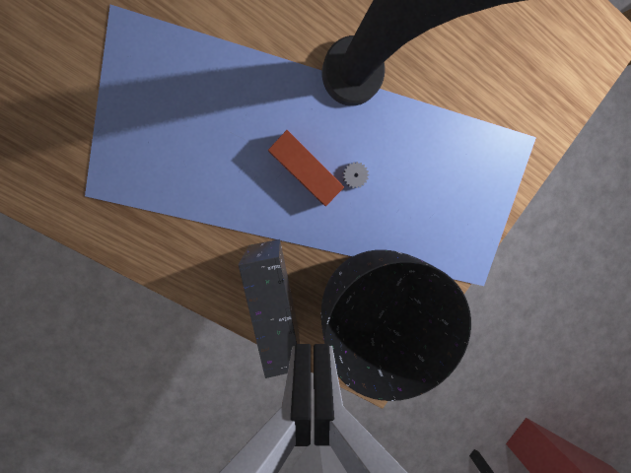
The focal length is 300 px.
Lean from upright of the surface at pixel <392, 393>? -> 0°
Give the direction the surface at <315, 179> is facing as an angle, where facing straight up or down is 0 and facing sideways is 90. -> 0°
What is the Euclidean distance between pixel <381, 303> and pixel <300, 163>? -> 10.6 in
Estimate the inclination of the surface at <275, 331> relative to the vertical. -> 90°
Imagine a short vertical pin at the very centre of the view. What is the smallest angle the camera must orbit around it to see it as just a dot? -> 12°
